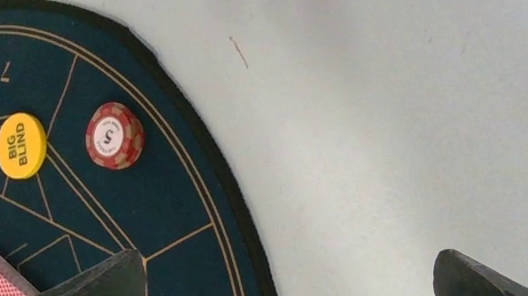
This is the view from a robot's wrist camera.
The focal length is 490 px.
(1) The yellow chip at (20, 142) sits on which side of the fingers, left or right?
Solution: left
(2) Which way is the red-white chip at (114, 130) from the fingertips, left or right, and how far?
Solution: 11.4 cm to the left
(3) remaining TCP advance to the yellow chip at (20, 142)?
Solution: 19.1 cm
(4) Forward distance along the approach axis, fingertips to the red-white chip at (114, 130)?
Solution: 16.2 cm
